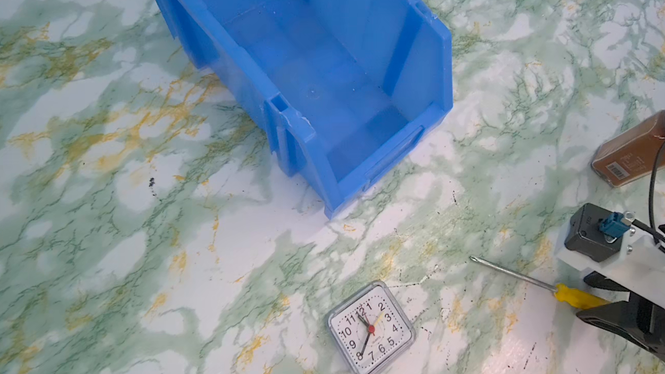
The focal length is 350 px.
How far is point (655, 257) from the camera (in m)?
0.264
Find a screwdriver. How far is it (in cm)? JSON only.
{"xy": [579, 298], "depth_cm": 35.6}
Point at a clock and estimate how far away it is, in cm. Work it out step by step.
Position in the image: (370, 326)
Edge pixels: (340, 350), (401, 310)
Apparent size = √((401 − 340)² + (350 − 310)²) = 73 px
Real size ≈ 6.1 cm
Distance from the camera = focal length × real size / apparent size = 350 × 6.1 / 73 = 29.2 cm
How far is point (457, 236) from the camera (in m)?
0.359
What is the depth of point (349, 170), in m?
0.351
